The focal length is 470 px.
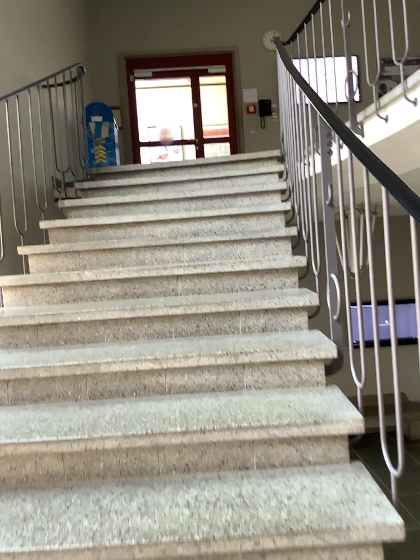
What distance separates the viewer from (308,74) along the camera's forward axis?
131 inches

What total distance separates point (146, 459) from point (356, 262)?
3.04 feet

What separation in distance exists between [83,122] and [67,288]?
2.21m

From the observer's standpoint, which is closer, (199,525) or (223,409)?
(199,525)

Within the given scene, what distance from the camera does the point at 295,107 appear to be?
2699mm

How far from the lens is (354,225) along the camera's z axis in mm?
1519

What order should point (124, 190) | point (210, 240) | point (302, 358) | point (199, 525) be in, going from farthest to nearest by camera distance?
point (124, 190), point (210, 240), point (302, 358), point (199, 525)

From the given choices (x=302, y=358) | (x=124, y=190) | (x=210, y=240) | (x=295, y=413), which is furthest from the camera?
(x=124, y=190)

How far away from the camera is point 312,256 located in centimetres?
214

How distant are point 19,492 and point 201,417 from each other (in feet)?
1.98

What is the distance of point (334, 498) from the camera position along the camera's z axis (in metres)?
1.28

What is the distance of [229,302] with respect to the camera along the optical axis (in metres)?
2.21

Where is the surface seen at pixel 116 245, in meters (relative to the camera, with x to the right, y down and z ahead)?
(-0.55, -0.17, 2.76)

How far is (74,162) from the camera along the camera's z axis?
4031 millimetres

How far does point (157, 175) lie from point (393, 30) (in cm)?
190

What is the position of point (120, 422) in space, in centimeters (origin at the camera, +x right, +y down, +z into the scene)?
(-30, 50, 158)

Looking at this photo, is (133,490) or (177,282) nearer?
(133,490)

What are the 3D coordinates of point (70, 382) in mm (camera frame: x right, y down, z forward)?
(-541, 424, 1809)

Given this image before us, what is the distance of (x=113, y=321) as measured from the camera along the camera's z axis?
212 centimetres

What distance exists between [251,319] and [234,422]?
25.5 inches

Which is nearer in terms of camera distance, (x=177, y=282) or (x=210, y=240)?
(x=177, y=282)

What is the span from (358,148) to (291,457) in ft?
3.20

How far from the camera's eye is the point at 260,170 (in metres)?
3.48
